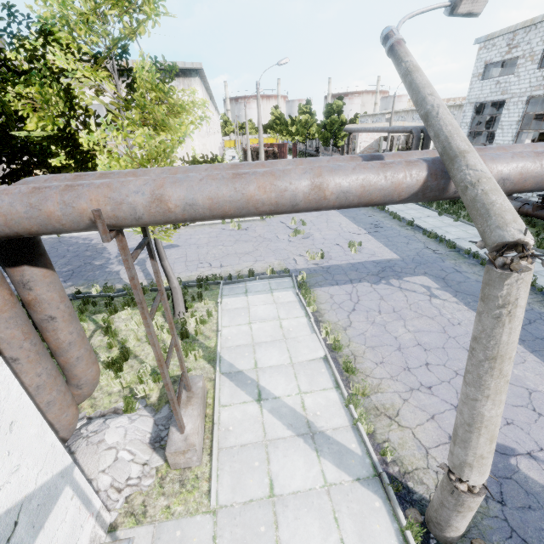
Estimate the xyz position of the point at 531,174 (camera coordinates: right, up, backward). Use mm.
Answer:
(3474, 1302, -3639)

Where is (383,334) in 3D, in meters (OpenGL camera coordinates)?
(3.48, -1.95, -8.47)

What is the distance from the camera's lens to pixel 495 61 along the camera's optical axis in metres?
20.6

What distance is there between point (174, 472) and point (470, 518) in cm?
495

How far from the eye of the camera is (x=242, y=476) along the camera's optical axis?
17.0 feet

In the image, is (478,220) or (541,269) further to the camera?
(541,269)

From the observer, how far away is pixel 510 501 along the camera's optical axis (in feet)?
15.3

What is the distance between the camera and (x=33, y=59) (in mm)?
5945

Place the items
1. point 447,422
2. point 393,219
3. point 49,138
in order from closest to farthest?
point 447,422, point 49,138, point 393,219

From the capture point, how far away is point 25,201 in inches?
116

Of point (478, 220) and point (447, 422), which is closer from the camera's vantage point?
point (478, 220)

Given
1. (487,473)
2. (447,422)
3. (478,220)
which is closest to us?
(478,220)

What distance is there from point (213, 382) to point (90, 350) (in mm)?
3039

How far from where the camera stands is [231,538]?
4406 mm

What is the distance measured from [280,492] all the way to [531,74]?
27.9 meters

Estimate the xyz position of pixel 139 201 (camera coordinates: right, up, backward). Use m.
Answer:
(-1.49, 0.79, -3.08)

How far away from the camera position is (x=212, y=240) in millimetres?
16500

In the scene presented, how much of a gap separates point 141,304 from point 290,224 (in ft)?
49.3

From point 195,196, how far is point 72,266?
14.4 meters

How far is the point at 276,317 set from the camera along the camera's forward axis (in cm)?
941

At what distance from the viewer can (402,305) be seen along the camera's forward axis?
9.75m

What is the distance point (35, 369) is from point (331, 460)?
5378 millimetres

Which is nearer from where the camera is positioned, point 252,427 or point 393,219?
point 252,427
